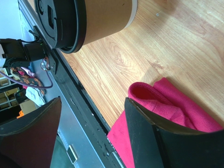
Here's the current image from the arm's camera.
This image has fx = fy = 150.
Operator: how far do I still have to push forward to be even with the coffee @ column 93, row 19
Tell me briefly.
Robot: 5.4 centimeters along the approach axis.
